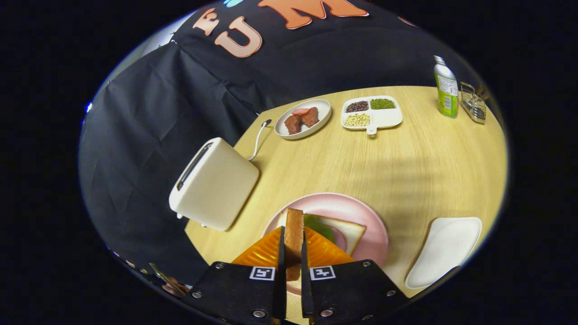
point (278, 96) depth estimate (centimetres):
85.2
Euclidean the pale wooden bench at (407, 158)–the greens at (318, 224) (centimetres):
20.6
camera range to the greens at (318, 224) (centimetres):
19.7
the bread slice at (294, 234) distance from viewpoint (centimetres):
11.7
point (347, 167) observed depth (centimetres):
28.0
sensor-to-point (395, 230) distance (centimetres):
15.8
the pale wooden bench at (407, 158) z distance from camera (centimetres):
21.3
